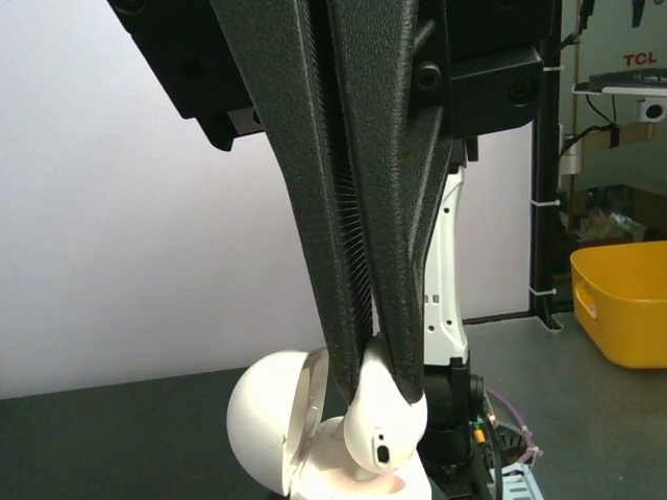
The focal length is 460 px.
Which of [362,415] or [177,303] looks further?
[177,303]

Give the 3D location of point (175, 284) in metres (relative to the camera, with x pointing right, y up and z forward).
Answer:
(-0.262, -0.058, 0.767)

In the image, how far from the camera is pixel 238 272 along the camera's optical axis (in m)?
0.76

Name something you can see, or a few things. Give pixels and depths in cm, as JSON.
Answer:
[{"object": "lid", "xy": [270, 417], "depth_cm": 7.6}]

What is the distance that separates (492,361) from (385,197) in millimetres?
669

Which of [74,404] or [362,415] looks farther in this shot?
[74,404]

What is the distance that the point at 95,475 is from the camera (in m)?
0.58

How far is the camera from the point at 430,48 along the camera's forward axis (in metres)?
0.10

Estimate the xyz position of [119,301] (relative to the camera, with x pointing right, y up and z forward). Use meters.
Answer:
(-0.358, -0.087, 0.774)

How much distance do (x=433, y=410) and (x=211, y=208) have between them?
1.538 ft

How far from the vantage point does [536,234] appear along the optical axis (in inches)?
29.17

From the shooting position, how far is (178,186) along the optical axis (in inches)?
28.29

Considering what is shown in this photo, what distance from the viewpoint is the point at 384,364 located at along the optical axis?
0.257ft

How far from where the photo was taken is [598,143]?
2.308ft

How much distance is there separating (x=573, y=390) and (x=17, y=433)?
31.56 inches

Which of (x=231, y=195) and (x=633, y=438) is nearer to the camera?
(x=633, y=438)

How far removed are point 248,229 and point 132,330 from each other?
0.27m

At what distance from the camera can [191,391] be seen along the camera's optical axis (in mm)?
731
